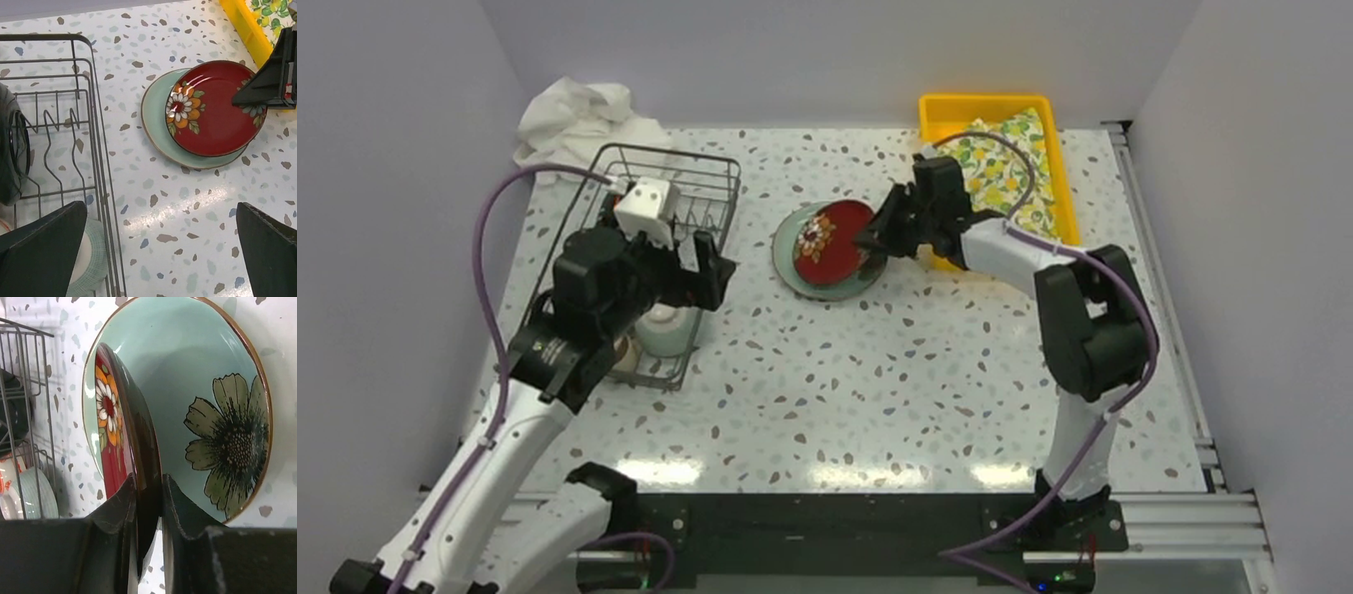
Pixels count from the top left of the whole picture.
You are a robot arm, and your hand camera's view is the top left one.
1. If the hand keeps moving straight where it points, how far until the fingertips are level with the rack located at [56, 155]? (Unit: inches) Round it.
approximately 8 inches
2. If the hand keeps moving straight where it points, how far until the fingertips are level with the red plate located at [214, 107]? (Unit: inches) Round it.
approximately 11 inches
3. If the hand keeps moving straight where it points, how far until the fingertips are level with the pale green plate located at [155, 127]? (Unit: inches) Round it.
approximately 10 inches
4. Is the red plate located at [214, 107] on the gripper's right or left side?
right
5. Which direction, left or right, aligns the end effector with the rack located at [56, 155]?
left
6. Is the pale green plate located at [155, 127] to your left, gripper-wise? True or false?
true
